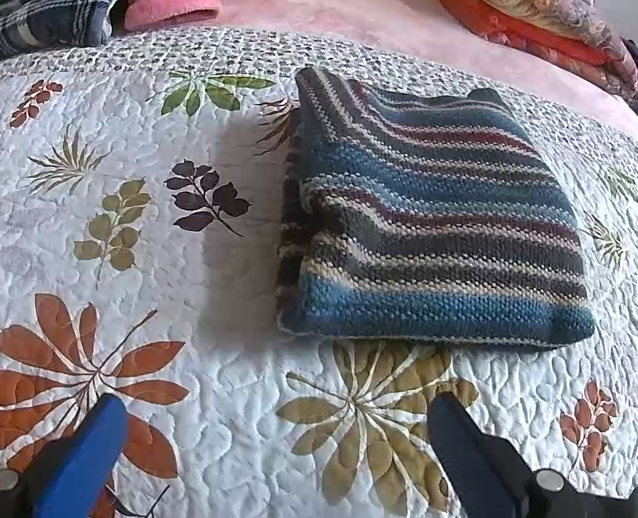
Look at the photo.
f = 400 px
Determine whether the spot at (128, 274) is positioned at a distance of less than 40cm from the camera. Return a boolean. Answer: true
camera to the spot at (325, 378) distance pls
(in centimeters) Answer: 25.1cm
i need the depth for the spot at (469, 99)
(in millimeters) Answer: 367mm
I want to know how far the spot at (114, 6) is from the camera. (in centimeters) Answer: 48.2cm
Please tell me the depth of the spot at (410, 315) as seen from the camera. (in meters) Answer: 0.235m
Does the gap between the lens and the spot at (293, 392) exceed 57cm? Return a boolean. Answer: false
